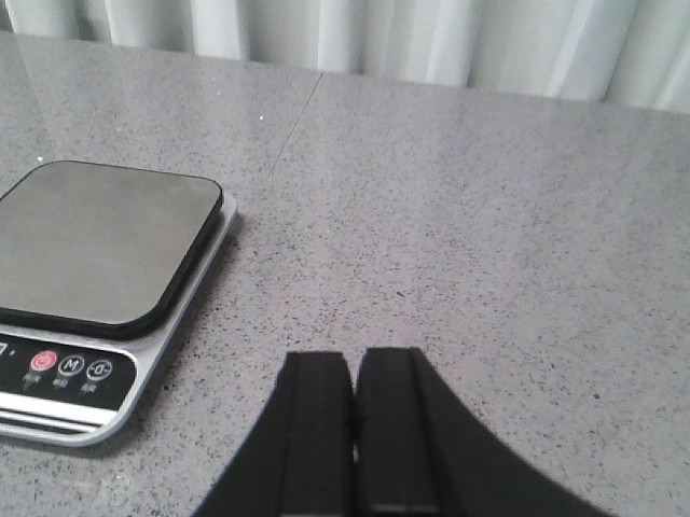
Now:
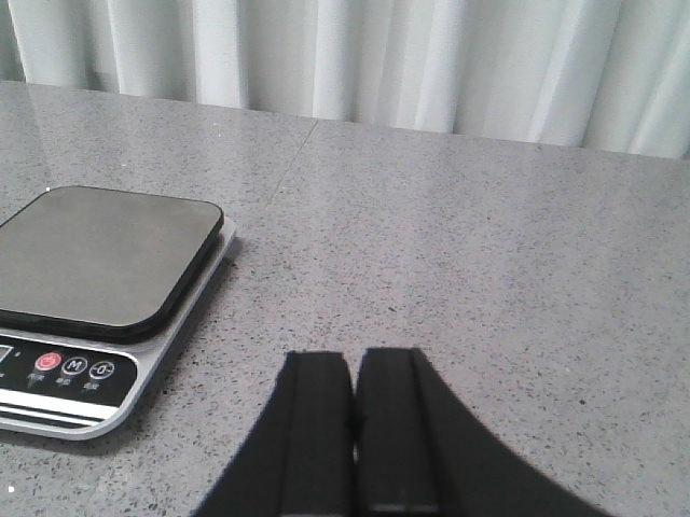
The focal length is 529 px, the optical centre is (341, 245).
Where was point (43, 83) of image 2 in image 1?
[32, 33]
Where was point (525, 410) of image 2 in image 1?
[537, 407]
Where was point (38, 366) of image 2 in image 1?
[33, 366]
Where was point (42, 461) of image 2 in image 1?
[43, 464]
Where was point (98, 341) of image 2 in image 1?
[95, 338]
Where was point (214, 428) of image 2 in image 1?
[216, 427]
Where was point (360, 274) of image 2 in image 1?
[367, 253]
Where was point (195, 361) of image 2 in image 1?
[197, 353]
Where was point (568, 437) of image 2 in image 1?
[581, 436]
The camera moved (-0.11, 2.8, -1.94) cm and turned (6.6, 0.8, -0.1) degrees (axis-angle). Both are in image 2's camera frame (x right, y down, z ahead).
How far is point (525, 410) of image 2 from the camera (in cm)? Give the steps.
In image 1: (537, 407)
Lens distortion: small
Without the rotation = (537, 407) rotated by (-6.6, -0.8, 0.1) degrees = (537, 476)
Disparity in y = 476 − 410 = 66 px
Pixels from centre = 476 − 245 = 231 px
Depth = (focal length × move down − pixels from centre × move ahead) / disparity = (529 × 2.8 − 231 × (-1.94)) / 66 = (1481.2 − (-448.14)) / 66 = 1929.34 / 66 = 29.2 cm
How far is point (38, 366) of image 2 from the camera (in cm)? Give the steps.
In image 1: (33, 366)
Lens distortion: small
Without the rotation = (33, 366) rotated by (-6.6, -0.8, 0.1) degrees = (12, 433)
Disparity in y = 433 − 366 = 67 px
Pixels from centre = 433 − 245 = 188 px
Depth = (focal length × move down − pixels from centre × move ahead) / disparity = (529 × 2.8 − 188 × (-1.94)) / 67 = (1481.2 − (-364.72)) / 67 = 1845.92 / 67 = 27.6 cm
